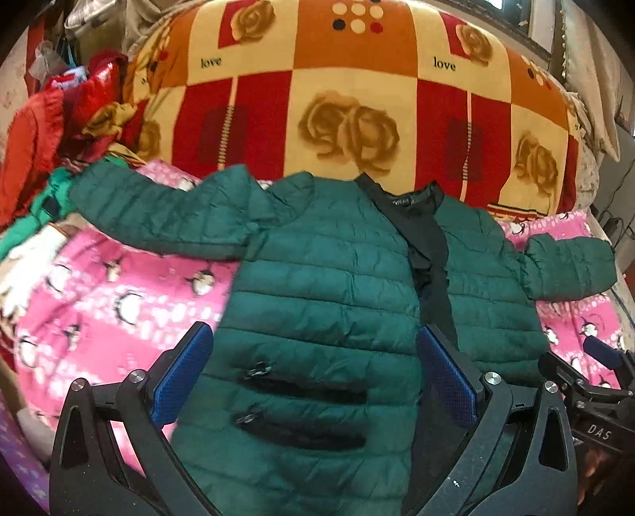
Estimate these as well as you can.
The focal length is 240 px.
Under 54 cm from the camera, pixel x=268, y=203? Yes.
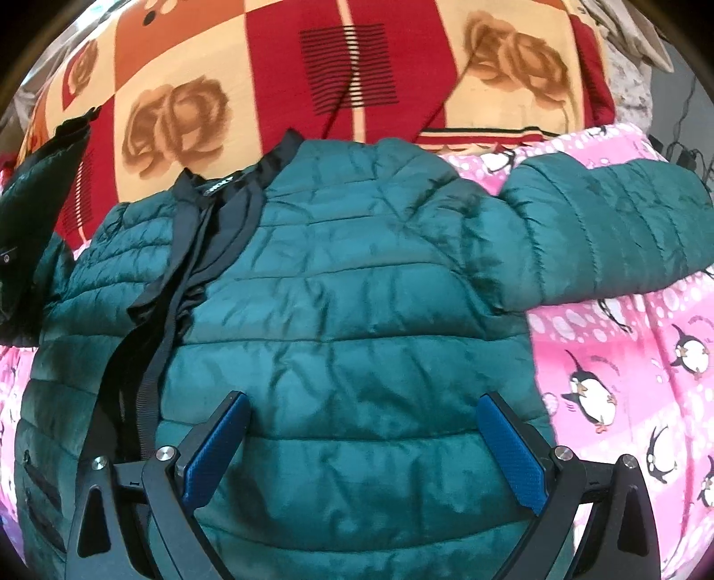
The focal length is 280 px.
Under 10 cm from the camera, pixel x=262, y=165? No.
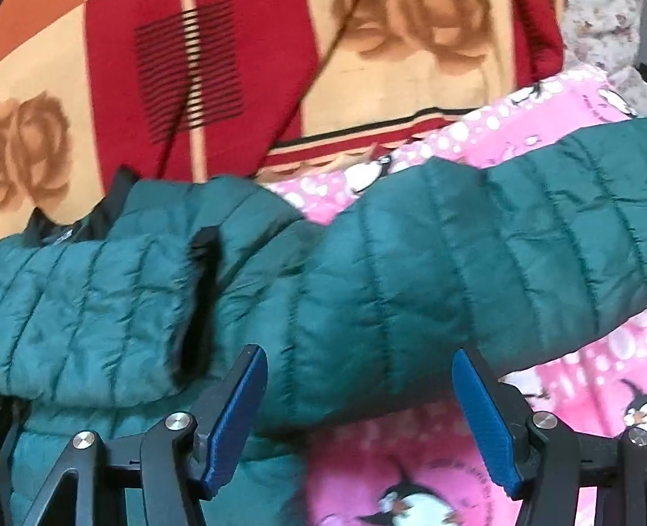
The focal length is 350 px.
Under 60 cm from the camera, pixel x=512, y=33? Yes.
